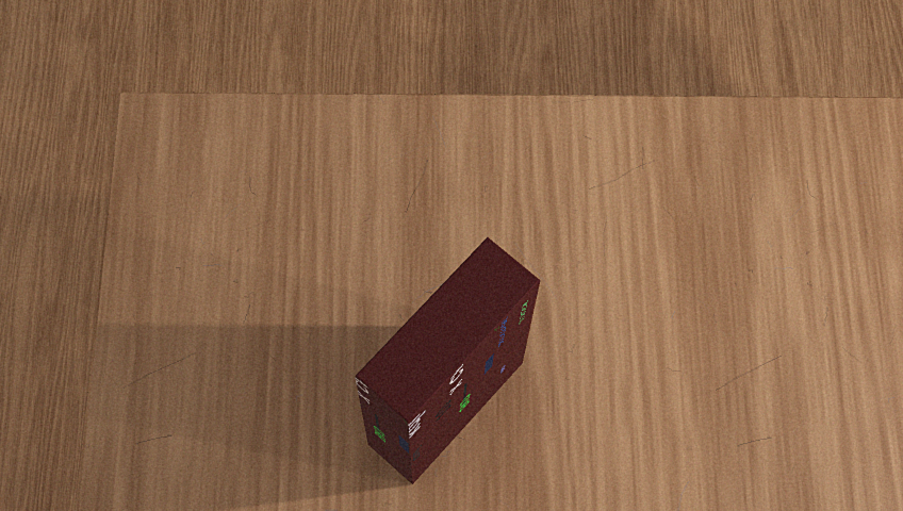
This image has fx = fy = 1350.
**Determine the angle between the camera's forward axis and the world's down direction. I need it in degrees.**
21°.

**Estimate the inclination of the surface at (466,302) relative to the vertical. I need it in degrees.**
90°.

